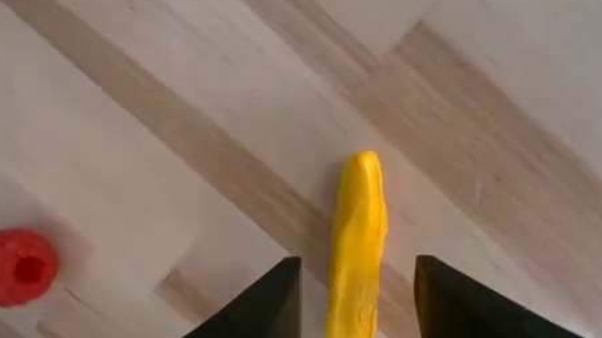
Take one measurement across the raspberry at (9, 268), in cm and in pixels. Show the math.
Actual size ≈ 2.3 cm
Edges: (4, 229), (14, 305)
Size in pixels = √((14 − 4)² + (305 − 229)²) = 77 px
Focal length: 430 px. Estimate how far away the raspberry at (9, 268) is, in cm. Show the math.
Depth = focal length × actual size / size in pixels = 430 × 2.3 / 77 = 12.8 cm
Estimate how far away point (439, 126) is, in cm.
10.9
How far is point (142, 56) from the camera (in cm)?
11.2
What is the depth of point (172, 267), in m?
0.134
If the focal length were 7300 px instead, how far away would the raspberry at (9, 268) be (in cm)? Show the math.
Depth = focal length × actual size / size in pixels = 7300 × 2.3 / 77 = 218.1 cm
